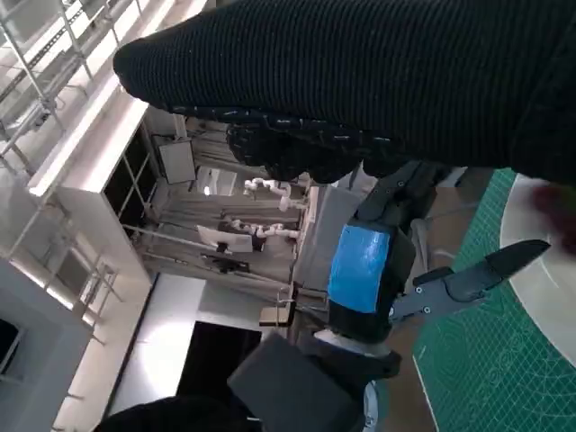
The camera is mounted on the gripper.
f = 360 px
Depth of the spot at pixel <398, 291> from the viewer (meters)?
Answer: ~0.205 meters
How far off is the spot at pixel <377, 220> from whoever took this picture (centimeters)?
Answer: ~19.6 centimeters
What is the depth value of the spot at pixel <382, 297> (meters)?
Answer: ~0.196 meters
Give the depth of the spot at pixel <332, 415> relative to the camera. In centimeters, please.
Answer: ~18.9 centimeters
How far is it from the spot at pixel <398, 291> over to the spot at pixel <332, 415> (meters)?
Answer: ~0.075 meters
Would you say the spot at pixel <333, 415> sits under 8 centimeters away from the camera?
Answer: nope
